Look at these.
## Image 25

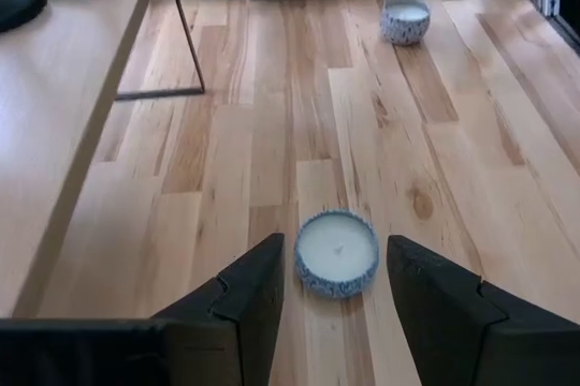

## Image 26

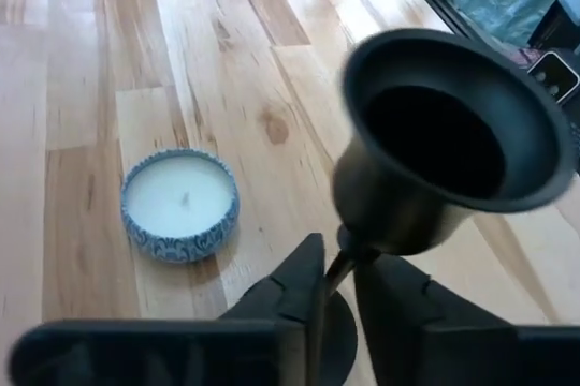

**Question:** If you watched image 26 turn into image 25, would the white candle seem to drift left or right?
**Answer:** right

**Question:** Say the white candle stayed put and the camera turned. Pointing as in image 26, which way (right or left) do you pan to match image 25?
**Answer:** left

